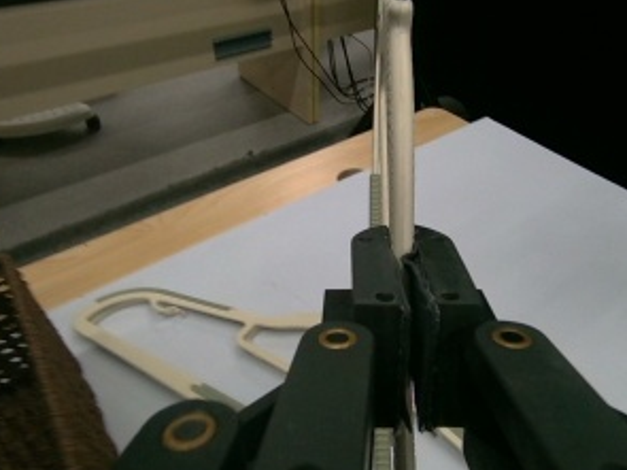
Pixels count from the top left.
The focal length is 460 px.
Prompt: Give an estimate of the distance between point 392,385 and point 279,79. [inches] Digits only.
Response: 79.2

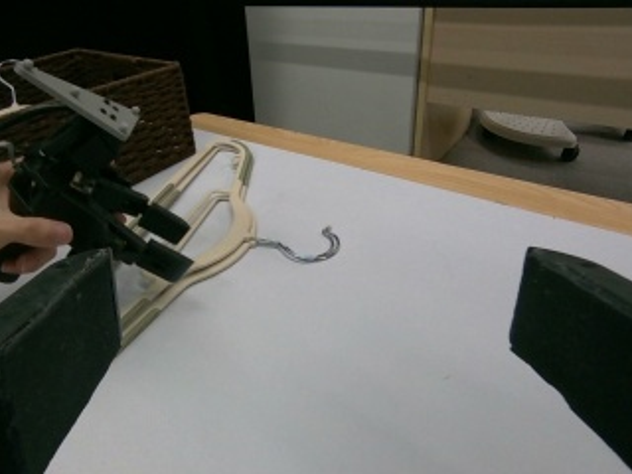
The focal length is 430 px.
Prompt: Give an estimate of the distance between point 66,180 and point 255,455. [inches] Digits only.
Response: 8.6

